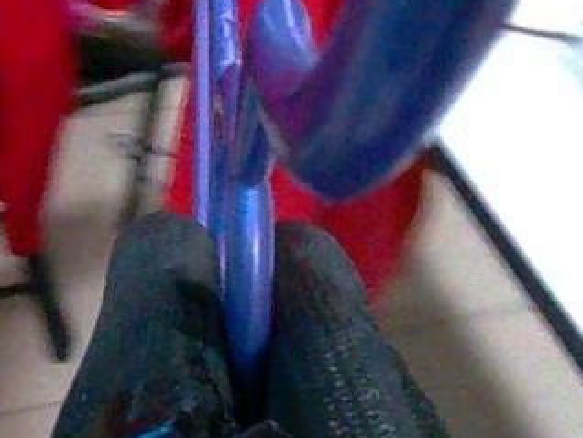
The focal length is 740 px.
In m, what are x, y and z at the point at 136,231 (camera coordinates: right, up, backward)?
(-0.017, -0.001, -0.080)

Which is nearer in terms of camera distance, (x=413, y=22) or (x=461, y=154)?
(x=413, y=22)

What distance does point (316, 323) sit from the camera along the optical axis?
0.071m

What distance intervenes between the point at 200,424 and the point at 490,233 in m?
0.316

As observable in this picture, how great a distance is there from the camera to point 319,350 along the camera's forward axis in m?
0.068

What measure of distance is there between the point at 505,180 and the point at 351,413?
332mm

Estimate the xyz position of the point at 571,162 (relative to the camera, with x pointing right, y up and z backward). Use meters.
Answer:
(0.140, 0.029, -0.402)

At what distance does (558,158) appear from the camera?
1.314ft

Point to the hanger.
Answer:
[226, 140]

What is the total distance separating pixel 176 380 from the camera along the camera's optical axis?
6.2 centimetres

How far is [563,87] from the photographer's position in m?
0.447

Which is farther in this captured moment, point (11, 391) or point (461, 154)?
point (11, 391)

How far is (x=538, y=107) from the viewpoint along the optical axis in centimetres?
42.7

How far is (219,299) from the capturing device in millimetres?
74

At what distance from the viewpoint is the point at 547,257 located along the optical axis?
35.1 centimetres

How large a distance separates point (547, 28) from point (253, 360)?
0.459 metres

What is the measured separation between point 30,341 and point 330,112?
0.971 meters

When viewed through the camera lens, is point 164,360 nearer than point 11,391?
Yes
